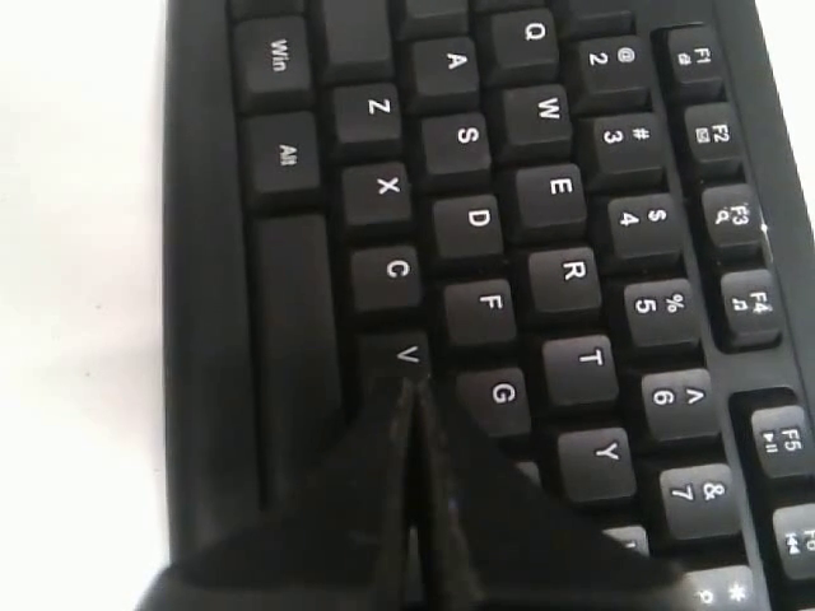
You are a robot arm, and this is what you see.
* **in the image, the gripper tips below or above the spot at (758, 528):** above
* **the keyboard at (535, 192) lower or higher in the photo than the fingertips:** higher
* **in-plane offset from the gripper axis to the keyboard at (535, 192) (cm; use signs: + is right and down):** 2.7, -4.3
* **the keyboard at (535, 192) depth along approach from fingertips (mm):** 36
